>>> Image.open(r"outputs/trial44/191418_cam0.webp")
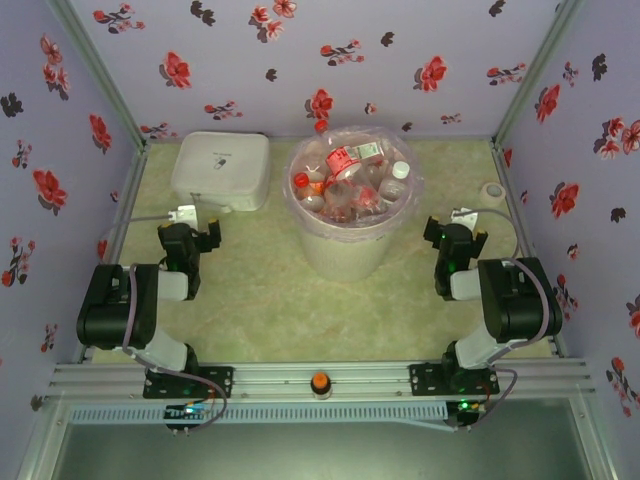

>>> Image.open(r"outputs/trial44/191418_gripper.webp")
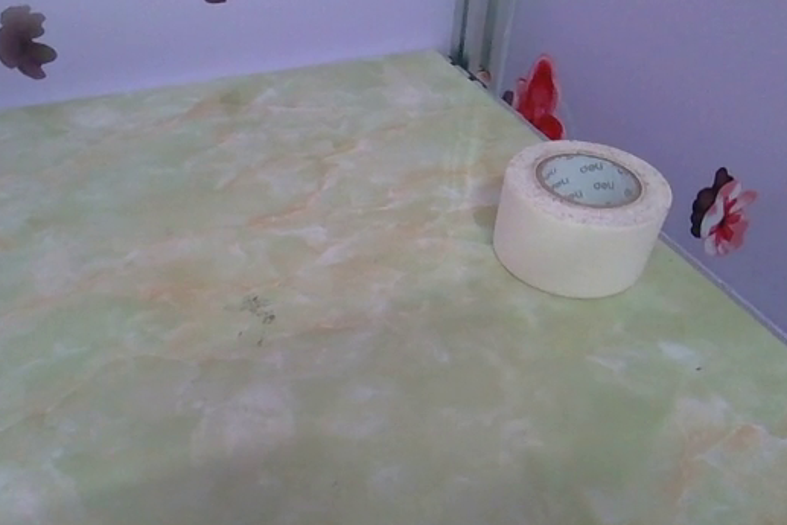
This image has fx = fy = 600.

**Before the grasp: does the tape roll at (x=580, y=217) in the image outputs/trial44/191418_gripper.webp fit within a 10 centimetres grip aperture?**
Yes.

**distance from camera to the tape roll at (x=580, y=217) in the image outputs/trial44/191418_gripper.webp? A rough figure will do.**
Approximately 23 centimetres.

